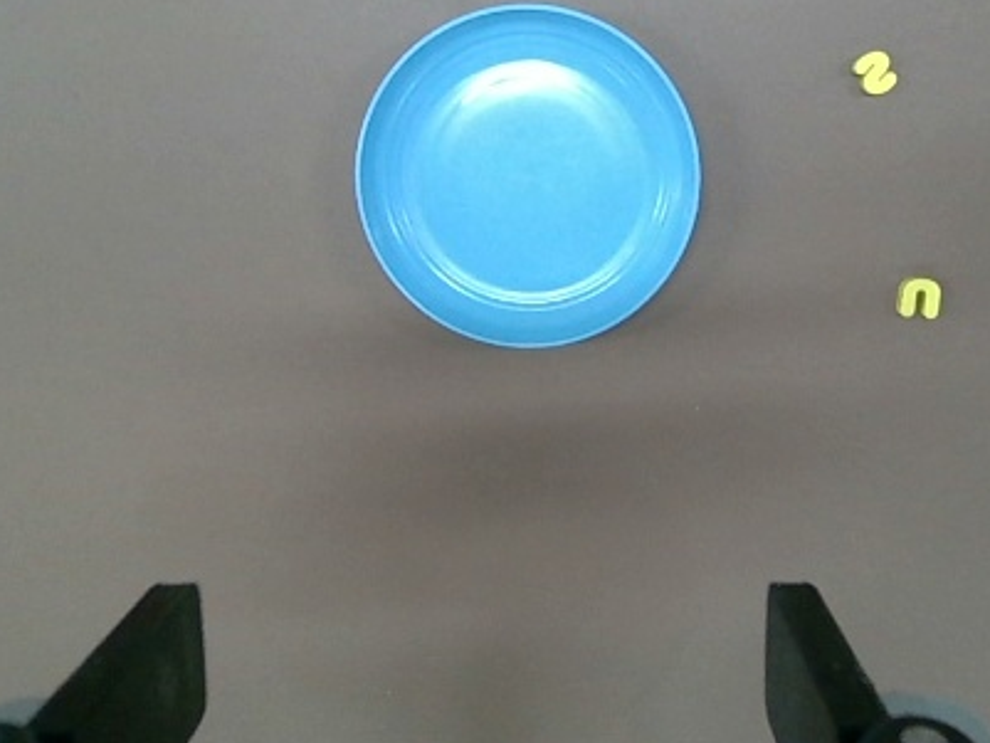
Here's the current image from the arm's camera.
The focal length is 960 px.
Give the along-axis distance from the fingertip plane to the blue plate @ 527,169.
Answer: Approximately 16.1 in
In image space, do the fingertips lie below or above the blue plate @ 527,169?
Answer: Below
